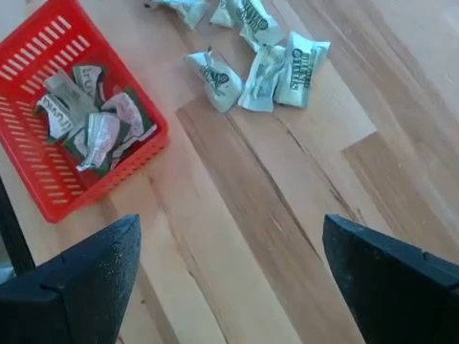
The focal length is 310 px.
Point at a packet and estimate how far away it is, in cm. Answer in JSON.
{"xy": [307, 52], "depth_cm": 25.0}
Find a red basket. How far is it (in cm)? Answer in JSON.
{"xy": [58, 41], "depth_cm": 27.1}
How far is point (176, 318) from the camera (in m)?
0.253
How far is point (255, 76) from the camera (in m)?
0.259
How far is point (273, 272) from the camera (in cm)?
24.2
